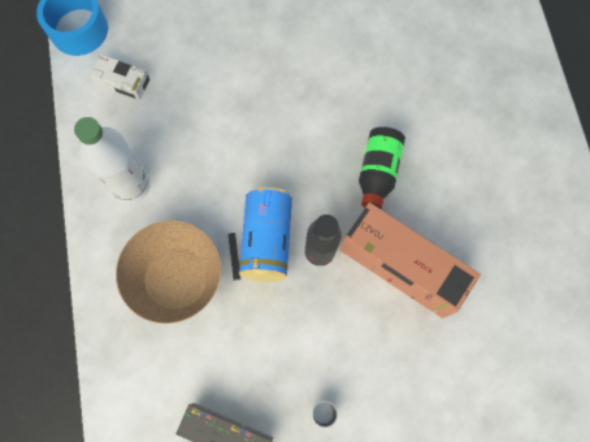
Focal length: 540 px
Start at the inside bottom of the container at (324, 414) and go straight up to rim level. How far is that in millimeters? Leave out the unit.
36
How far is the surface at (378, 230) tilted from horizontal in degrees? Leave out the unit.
0
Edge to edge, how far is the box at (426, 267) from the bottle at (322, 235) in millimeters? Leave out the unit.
6
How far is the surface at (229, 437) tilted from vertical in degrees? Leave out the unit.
90
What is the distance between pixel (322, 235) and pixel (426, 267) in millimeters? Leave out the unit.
153
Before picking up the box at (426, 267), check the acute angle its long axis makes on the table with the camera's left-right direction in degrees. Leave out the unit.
35
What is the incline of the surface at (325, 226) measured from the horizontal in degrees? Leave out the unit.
0
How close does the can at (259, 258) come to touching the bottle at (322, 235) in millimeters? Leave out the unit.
22
